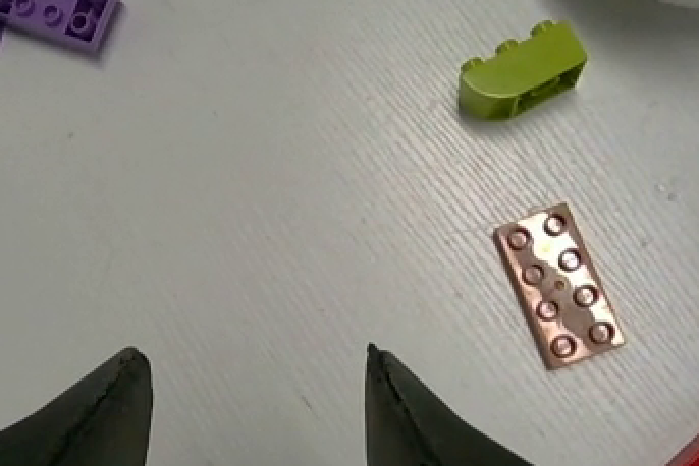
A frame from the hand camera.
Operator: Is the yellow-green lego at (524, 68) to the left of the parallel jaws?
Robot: No
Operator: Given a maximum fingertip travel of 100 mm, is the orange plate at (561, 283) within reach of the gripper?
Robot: No
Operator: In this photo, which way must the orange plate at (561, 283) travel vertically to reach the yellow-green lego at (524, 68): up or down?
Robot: Up
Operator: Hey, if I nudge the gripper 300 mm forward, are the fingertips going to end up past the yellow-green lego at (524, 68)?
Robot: Yes
